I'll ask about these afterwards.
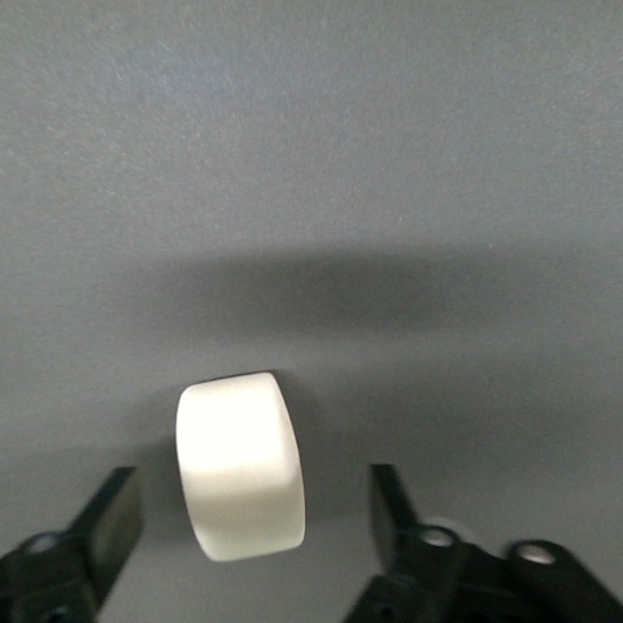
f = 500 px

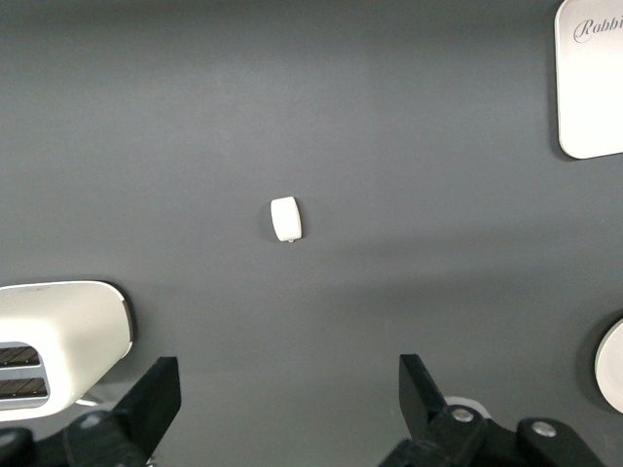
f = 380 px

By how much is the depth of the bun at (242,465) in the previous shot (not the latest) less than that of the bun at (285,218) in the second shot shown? 39.9 centimeters
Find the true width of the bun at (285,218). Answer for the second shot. 4.2 centimeters
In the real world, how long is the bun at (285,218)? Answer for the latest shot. 6.5 centimeters
